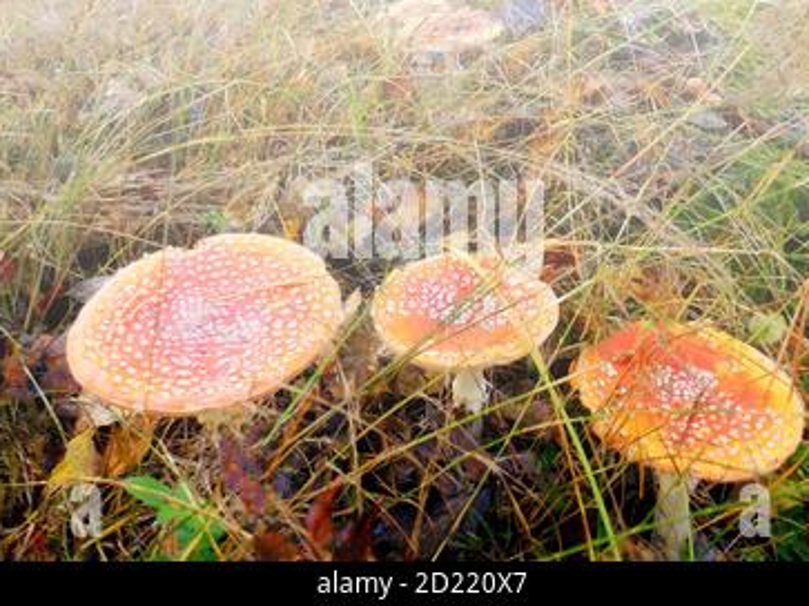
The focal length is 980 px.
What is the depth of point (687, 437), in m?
0.503
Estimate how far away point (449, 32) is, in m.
0.821
